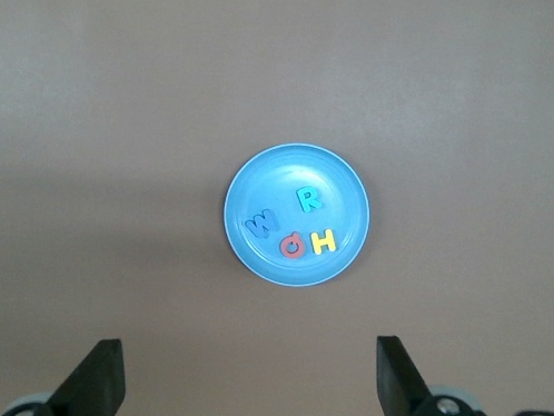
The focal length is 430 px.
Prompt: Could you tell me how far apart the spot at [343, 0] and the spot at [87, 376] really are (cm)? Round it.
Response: 56 centimeters

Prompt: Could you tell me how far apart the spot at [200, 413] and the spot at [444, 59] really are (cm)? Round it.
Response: 62 centimeters

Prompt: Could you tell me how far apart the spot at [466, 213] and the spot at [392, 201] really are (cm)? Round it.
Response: 10 centimeters

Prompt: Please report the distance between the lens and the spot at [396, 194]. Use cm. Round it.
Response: 60 centimeters

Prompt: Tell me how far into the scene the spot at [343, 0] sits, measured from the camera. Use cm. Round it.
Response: 56 centimeters

